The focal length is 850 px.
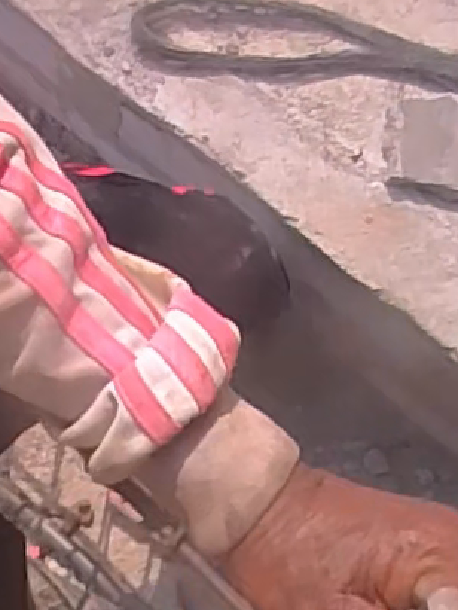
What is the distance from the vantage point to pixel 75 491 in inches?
51.23

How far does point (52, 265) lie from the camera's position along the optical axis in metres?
0.325

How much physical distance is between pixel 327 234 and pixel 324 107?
0.159 metres

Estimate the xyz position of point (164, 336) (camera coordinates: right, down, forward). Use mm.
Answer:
(-25, 12, 327)

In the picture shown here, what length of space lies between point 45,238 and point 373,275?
61.7 centimetres

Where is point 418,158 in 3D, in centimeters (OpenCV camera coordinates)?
(20.6, -15.9, 91.6)

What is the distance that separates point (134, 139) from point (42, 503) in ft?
1.805

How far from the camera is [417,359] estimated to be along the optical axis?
1.123 metres

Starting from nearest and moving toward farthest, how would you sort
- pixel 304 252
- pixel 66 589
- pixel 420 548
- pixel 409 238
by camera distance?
pixel 420 548, pixel 409 238, pixel 304 252, pixel 66 589

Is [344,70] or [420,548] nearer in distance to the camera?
[420,548]

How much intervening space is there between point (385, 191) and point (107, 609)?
0.704 meters

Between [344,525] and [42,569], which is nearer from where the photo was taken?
[344,525]

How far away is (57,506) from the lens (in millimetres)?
1280

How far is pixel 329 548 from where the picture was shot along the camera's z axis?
31.9cm

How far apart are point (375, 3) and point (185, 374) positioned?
819mm

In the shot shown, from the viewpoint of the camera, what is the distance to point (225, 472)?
335 mm

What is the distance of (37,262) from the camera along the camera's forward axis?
1.063ft

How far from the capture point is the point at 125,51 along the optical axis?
0.997m

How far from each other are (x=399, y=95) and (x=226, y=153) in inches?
8.24

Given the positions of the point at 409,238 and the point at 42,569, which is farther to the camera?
the point at 42,569

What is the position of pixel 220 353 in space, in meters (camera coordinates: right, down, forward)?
(-0.003, 0.018, 0.333)

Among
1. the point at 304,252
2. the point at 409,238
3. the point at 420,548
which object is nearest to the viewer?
the point at 420,548

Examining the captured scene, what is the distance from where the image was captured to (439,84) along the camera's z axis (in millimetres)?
961
